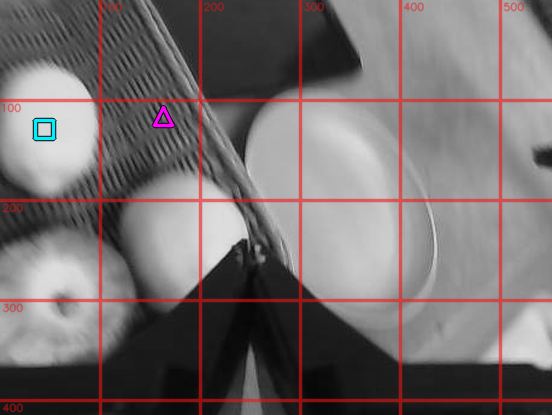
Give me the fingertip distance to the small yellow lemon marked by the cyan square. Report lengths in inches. roughly 8 in
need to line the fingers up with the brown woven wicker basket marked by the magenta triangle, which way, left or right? left
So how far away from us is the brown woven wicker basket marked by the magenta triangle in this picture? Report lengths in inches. roughly 14 in
